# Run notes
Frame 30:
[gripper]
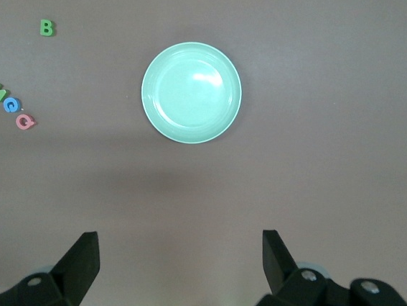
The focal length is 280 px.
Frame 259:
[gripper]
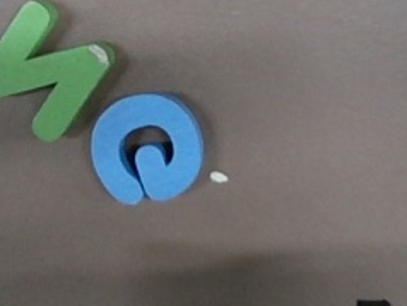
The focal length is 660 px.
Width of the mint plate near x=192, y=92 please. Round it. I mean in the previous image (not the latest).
20 cm
